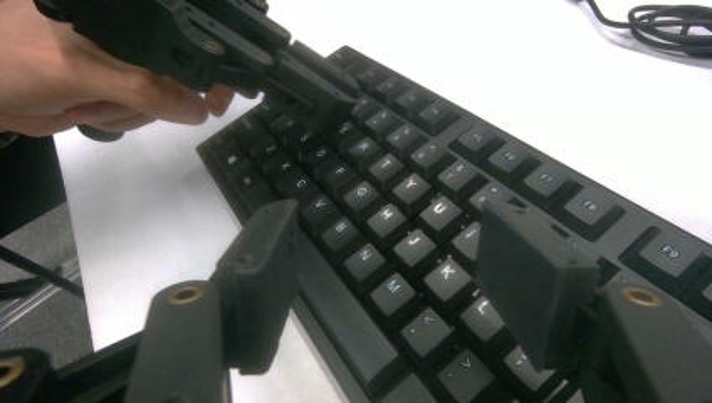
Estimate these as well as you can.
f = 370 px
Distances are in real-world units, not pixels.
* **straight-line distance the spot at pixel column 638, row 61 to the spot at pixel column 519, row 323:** 210 millimeters
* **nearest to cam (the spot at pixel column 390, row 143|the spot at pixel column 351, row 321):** The spot at pixel column 351, row 321
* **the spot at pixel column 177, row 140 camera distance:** 276 millimeters
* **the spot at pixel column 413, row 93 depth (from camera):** 204 millimeters
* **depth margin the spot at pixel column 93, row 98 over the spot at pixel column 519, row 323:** 90 millimeters
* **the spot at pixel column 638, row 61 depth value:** 208 millimeters
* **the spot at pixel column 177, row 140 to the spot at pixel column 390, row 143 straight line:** 178 millimeters
